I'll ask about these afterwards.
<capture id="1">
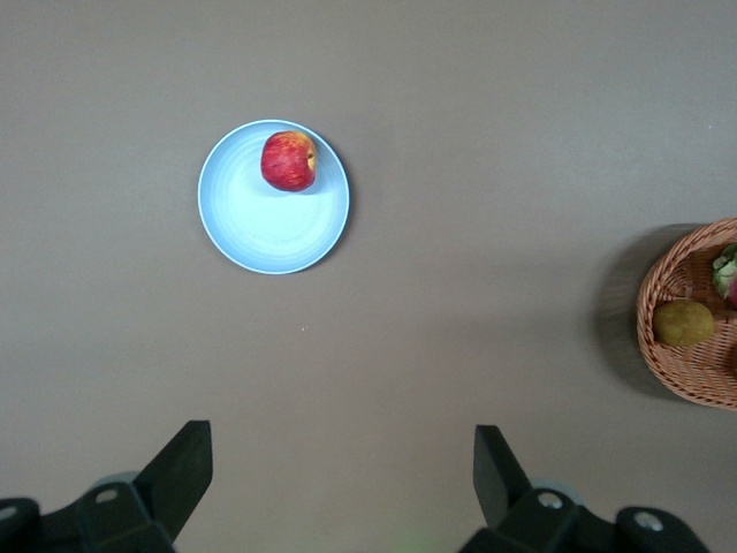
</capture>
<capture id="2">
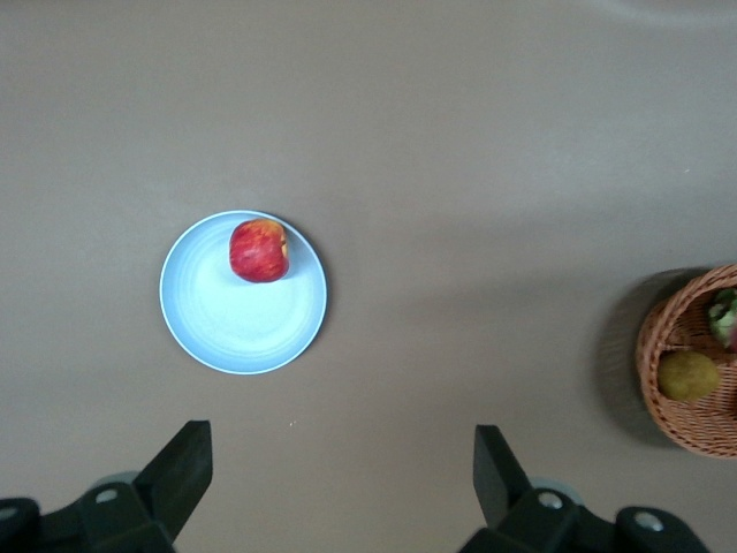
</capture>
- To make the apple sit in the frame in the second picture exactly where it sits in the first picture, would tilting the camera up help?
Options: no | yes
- no
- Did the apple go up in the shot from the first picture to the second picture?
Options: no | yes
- no
